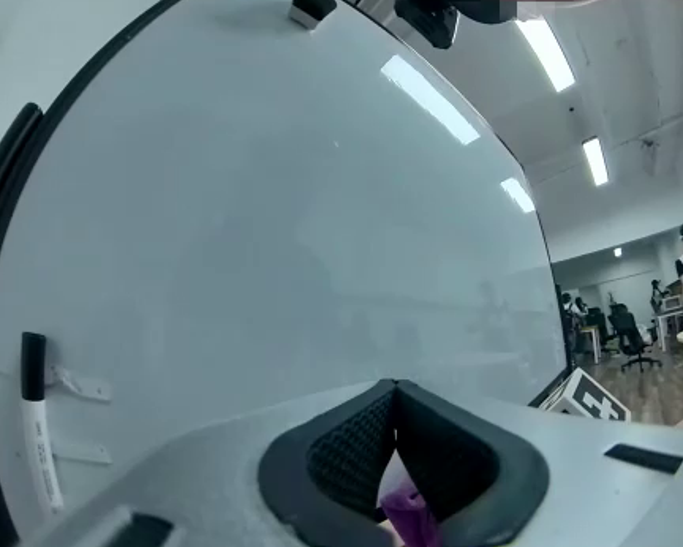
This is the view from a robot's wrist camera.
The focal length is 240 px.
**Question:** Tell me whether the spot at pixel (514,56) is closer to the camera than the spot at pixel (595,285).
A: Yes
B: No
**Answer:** A

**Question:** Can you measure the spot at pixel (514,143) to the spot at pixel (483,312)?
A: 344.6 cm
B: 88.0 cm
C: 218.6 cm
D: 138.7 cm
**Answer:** A

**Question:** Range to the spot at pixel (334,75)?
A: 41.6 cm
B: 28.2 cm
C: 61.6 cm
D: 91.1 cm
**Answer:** B

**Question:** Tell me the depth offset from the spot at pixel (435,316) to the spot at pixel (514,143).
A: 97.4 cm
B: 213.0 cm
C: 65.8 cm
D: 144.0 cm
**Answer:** B

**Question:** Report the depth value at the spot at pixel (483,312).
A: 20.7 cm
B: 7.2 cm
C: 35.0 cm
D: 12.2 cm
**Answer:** C

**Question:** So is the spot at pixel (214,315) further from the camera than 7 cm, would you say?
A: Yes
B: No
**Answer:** A

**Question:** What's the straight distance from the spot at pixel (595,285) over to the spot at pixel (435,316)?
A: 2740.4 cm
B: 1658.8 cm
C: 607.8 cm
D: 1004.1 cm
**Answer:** C

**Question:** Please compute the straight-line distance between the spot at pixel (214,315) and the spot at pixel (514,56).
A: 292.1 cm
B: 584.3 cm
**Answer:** A

